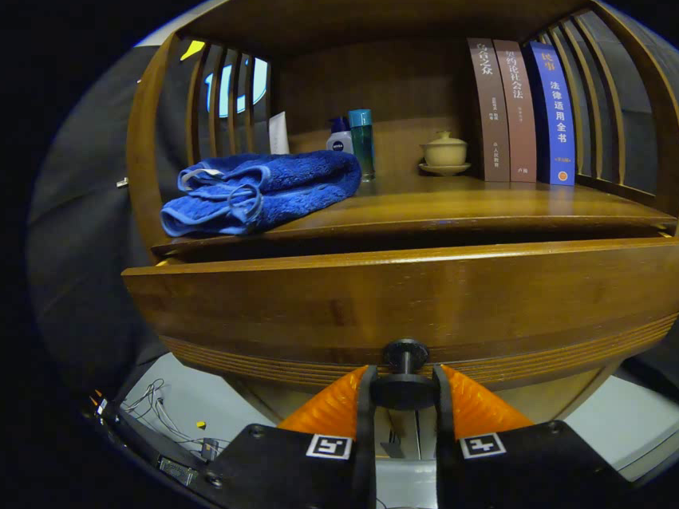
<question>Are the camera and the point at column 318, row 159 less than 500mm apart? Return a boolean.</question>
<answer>True</answer>
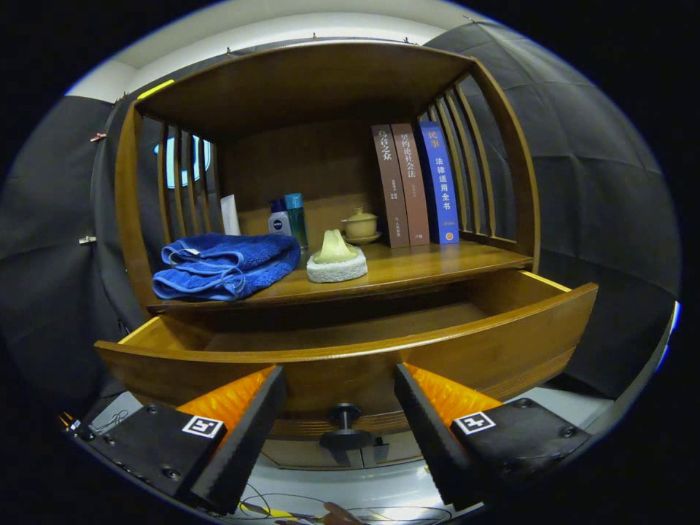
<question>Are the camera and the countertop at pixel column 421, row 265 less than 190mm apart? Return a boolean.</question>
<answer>False</answer>
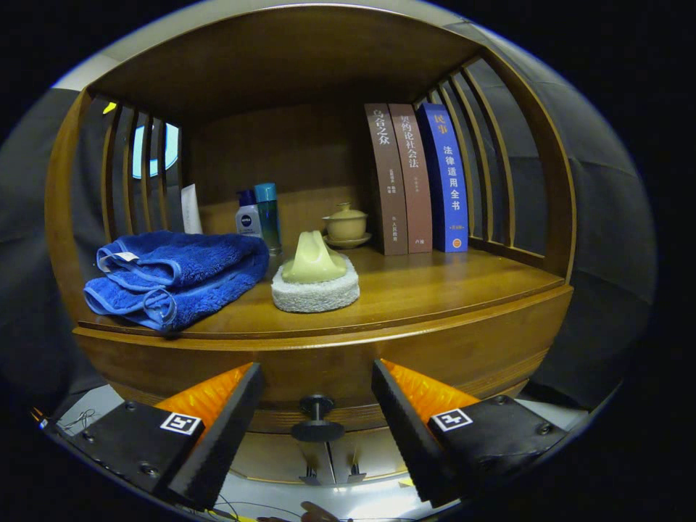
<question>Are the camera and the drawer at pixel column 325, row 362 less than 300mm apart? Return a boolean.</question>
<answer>True</answer>
